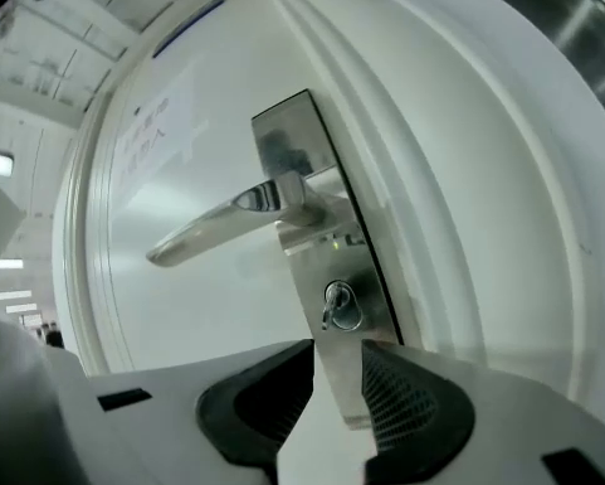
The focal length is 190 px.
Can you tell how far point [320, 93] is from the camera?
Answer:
Its depth is about 16.2 centimeters.
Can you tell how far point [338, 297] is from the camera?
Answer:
Its depth is about 13.6 centimeters.
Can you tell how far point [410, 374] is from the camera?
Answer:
Its depth is about 5.6 centimeters.
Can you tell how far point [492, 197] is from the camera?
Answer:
Its depth is about 7.3 centimeters.
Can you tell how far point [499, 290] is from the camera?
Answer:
Its depth is about 7.1 centimeters.
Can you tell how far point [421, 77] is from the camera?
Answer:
Its depth is about 9.1 centimeters.
